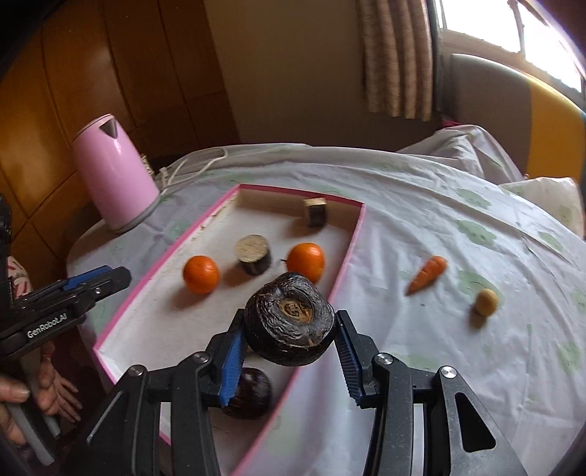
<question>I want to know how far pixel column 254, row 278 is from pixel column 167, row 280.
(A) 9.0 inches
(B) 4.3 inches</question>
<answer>B</answer>
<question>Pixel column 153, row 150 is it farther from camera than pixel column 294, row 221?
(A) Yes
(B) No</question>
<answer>A</answer>
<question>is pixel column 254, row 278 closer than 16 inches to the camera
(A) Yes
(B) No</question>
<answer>A</answer>
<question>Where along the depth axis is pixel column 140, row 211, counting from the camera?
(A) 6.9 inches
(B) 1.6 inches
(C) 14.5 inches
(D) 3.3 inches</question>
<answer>C</answer>
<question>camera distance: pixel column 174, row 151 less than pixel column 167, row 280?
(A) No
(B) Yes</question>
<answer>A</answer>
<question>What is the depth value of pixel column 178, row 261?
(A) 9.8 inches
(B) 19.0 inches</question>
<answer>A</answer>
